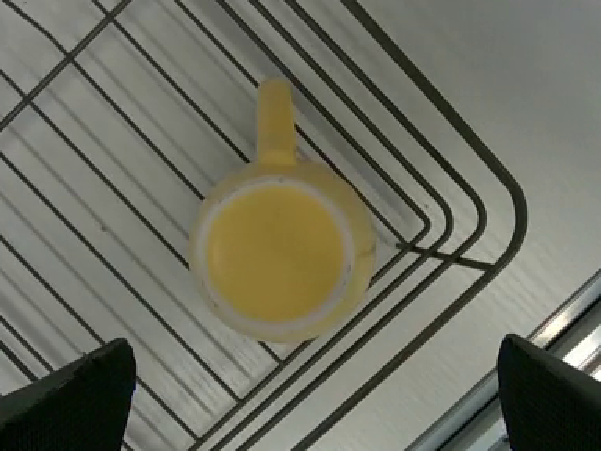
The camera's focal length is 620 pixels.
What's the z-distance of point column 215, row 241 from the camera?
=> 21.3 centimetres
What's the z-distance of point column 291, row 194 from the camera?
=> 21.1 centimetres
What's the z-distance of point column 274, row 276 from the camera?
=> 21.2 centimetres
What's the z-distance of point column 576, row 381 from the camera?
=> 10.9 centimetres
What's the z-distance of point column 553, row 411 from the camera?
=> 10.9 centimetres
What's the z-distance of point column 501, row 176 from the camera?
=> 33.6 centimetres
